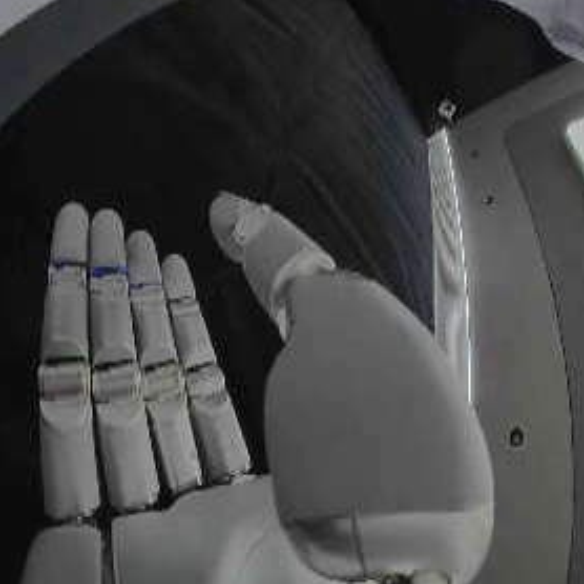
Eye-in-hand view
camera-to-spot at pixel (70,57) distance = 0.26 m.
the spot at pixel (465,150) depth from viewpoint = 1.80 m.
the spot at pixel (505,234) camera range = 1.42 m.
